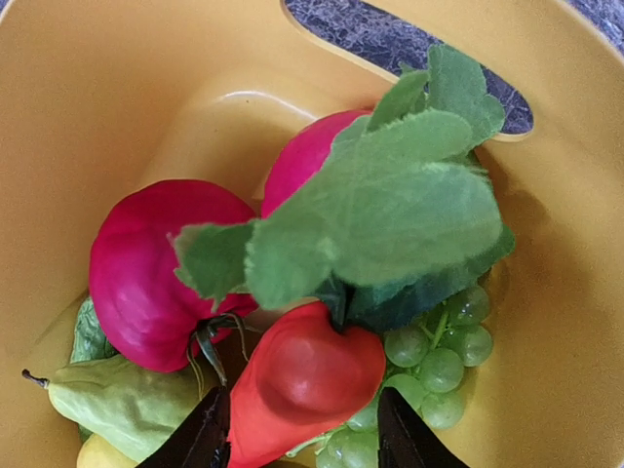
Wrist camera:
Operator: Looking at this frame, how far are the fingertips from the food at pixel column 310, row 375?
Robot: 0.4 inches.
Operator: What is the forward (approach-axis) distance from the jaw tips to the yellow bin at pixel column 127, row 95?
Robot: 2.6 inches.
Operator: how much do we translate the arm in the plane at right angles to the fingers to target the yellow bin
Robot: Left: 2.8 inches, up: 3.5 inches.
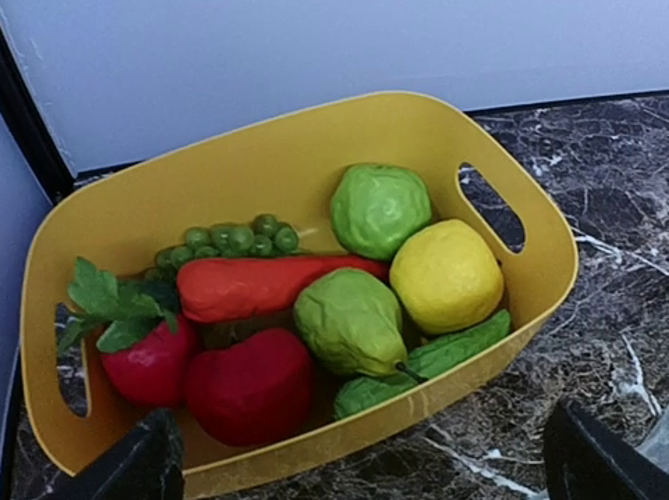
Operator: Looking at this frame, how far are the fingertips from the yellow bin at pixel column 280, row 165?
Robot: 10.8 inches.
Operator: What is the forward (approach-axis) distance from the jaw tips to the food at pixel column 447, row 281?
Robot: 7.0 inches.
